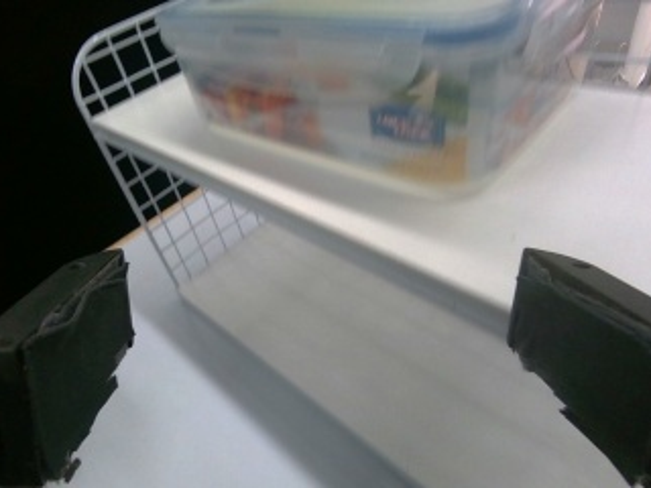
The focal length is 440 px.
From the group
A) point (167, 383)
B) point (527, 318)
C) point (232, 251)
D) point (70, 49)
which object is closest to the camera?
point (527, 318)

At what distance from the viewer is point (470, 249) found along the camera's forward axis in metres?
0.163

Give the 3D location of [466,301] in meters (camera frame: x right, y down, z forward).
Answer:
(0.045, 0.019, 0.147)

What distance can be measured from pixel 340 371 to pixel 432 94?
241 millimetres

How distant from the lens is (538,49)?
16.3 centimetres

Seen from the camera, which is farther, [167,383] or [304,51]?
[167,383]

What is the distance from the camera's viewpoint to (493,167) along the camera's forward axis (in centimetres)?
17.9

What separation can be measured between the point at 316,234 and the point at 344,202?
19mm

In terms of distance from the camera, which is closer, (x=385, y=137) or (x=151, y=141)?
(x=385, y=137)

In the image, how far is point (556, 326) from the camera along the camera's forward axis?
8.4cm

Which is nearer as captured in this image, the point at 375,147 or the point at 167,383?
the point at 375,147

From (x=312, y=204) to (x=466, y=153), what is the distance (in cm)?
6.5

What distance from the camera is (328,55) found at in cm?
16.4

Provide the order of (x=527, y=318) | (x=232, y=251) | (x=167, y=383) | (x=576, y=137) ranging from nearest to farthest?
(x=527, y=318) < (x=576, y=137) < (x=167, y=383) < (x=232, y=251)

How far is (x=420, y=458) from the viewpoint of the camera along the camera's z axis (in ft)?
0.938

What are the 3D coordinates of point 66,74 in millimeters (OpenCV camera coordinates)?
(-651, -428, 1046)

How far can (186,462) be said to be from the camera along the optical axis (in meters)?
0.319

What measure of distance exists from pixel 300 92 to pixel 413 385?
0.742 feet

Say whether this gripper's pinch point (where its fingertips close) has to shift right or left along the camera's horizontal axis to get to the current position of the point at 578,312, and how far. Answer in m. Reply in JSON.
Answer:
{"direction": "right", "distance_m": 0.045}

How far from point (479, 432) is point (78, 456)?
0.302 meters

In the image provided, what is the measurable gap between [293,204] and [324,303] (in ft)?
0.688

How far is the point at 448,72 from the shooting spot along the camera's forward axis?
0.144 m

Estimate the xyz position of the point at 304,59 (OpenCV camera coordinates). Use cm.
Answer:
(-0.9, -7.3, 17.5)

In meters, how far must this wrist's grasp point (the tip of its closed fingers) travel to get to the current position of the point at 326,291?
0.293

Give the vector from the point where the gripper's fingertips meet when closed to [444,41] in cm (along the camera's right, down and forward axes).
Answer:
(3.8, -6.7, 2.4)

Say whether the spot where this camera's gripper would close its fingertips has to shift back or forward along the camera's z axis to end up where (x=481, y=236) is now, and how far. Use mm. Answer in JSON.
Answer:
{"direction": "forward", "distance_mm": 54}

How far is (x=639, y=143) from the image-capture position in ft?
0.642
